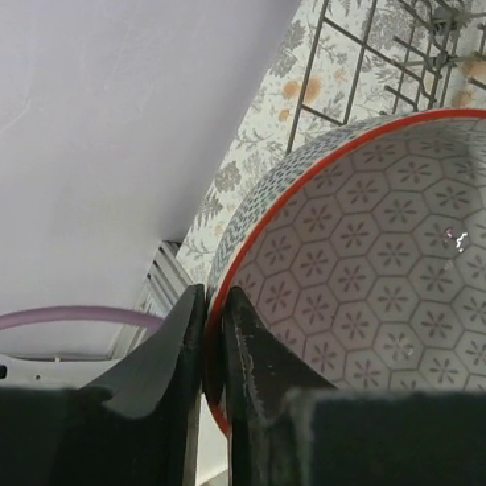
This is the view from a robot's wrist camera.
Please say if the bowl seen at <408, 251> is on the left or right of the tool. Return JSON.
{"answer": "right"}
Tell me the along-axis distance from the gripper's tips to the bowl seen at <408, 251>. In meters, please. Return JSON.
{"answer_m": 0.025}
